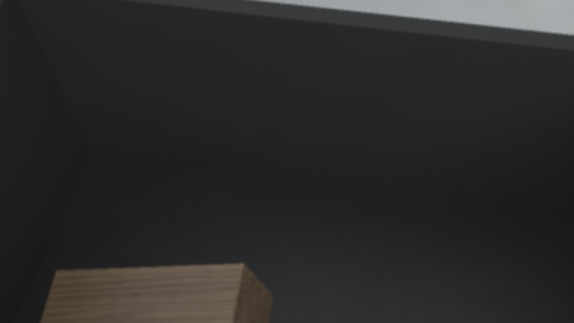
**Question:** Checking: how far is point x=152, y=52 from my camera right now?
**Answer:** Approx. 542 mm.

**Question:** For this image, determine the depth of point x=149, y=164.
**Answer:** Approx. 647 mm.

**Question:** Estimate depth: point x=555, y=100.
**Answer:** Approx. 484 mm.

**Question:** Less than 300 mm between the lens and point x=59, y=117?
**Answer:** No.

